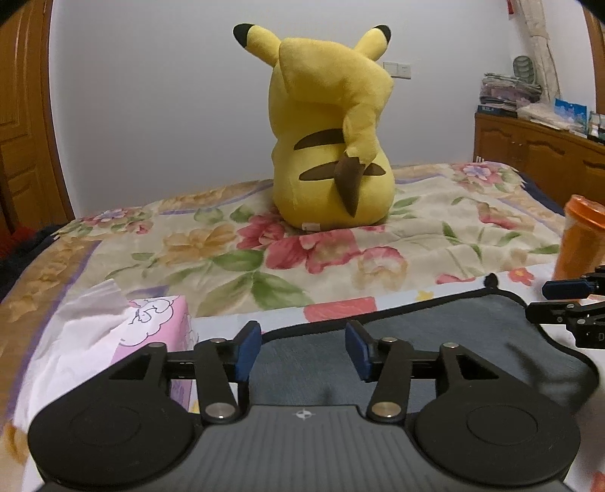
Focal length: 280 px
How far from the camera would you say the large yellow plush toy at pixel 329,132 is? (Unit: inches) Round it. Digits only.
17
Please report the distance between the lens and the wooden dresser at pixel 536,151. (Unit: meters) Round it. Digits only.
0.99
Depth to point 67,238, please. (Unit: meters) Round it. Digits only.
0.46
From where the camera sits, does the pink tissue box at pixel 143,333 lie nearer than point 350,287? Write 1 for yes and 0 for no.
1
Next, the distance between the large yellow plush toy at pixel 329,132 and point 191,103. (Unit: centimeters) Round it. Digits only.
110
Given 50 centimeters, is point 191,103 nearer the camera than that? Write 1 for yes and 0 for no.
0
